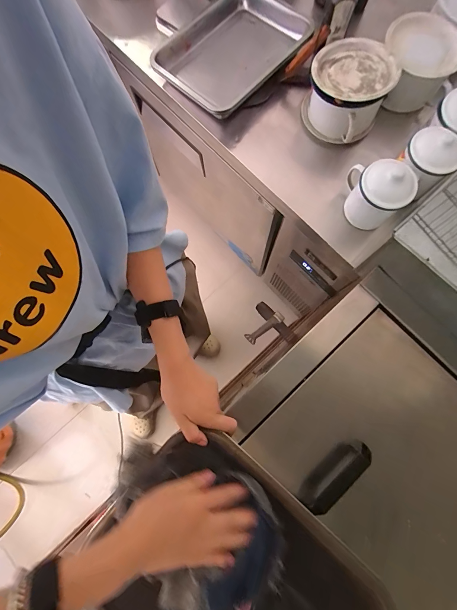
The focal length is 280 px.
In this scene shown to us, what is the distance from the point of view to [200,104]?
689mm

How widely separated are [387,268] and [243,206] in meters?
0.480

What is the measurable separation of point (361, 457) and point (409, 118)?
2.648 feet

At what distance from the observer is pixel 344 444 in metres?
0.463

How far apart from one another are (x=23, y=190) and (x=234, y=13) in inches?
36.14

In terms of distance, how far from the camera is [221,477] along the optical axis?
0.350m

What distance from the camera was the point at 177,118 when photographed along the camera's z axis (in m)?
0.767

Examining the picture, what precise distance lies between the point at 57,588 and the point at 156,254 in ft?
1.096

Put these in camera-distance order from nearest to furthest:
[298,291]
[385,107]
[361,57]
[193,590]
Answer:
[193,590]
[361,57]
[385,107]
[298,291]

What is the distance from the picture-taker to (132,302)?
0.425 metres

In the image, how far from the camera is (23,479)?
124.8 cm

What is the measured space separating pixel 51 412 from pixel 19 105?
1497mm

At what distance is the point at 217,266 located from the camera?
156.3cm

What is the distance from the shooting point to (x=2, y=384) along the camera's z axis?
25.8 cm

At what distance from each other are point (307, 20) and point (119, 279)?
81.1cm

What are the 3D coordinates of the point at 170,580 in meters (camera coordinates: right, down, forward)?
(-0.069, 0.324, 0.327)

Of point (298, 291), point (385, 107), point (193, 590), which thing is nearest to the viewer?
point (193, 590)

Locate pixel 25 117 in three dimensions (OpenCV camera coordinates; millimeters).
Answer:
(-137, -126, 187)

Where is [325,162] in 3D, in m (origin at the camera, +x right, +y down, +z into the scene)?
(0.235, -0.347, 0.675)

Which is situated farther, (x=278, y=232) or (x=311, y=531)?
(x=278, y=232)

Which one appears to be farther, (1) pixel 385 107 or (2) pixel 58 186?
(1) pixel 385 107

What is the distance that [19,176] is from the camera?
19.7 centimetres

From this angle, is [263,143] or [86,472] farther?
[86,472]
